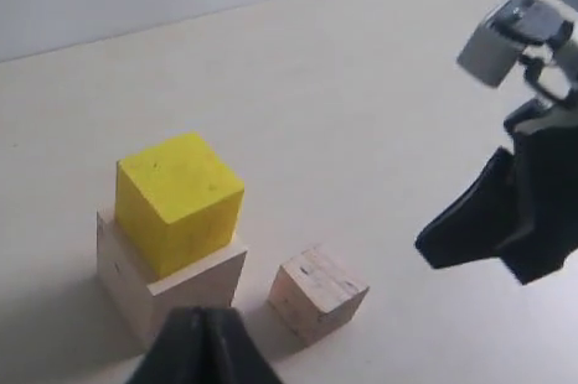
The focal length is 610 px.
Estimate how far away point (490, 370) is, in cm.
48.2
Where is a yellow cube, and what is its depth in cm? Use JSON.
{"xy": [177, 196], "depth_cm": 37.1}
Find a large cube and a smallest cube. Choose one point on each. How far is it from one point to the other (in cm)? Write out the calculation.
Large cube: at (145, 299), depth ~ 41.0 cm
Smallest cube: at (316, 297), depth ~ 44.5 cm
Gap in the image plane ~ 12.2 cm
Depth gap = 44.5 - 41.0 = 3.5 cm
Total distance = sqrt(gap in the image plane**2 + depth gap**2) = sqrt(12.2**2 + 3.5**2) = 12.7 cm
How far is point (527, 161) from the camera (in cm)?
30.9
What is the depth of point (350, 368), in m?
0.47
